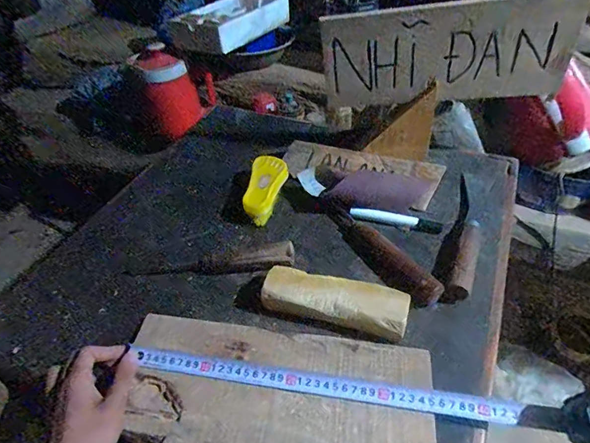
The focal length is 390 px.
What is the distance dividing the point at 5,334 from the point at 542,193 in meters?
0.893

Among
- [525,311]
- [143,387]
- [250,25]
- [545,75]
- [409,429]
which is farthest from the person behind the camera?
[250,25]

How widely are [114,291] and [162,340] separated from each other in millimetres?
89

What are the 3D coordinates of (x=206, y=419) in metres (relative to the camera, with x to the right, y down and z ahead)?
(-0.093, 0.207, 0.410)

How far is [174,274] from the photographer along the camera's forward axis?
527 mm

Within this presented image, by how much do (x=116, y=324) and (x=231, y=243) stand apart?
0.192 meters

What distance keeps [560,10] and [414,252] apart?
365 mm

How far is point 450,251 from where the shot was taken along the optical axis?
550mm

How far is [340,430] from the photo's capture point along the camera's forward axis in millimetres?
396

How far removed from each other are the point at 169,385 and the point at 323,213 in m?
0.318

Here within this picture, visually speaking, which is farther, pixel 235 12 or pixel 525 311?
pixel 235 12

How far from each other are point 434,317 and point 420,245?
0.119 m

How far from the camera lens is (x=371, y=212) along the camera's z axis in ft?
1.965

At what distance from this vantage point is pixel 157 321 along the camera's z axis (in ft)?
1.593

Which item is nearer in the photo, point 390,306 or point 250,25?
point 390,306

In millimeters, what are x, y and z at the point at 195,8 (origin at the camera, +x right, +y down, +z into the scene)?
(-232, -497, 909)

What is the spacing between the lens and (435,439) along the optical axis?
1.262ft

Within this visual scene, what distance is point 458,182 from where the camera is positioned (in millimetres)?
644

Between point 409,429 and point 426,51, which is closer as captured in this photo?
point 409,429

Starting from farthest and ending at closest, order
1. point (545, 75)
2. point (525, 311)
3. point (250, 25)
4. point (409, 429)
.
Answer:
point (250, 25)
point (525, 311)
point (545, 75)
point (409, 429)

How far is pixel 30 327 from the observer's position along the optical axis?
0.432m

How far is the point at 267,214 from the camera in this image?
2.025 ft

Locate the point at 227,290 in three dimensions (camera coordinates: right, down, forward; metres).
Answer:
(-0.094, 0.096, 0.542)
